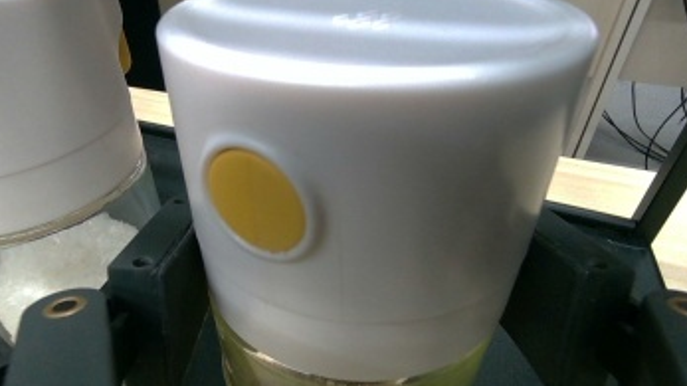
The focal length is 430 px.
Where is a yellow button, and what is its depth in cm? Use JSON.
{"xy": [254, 194], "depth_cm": 4.2}
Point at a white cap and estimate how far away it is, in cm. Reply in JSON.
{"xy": [16, 143], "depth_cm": 8.7}
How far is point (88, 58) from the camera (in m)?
0.10
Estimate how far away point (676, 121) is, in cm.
164.6
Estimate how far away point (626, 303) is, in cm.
6.6
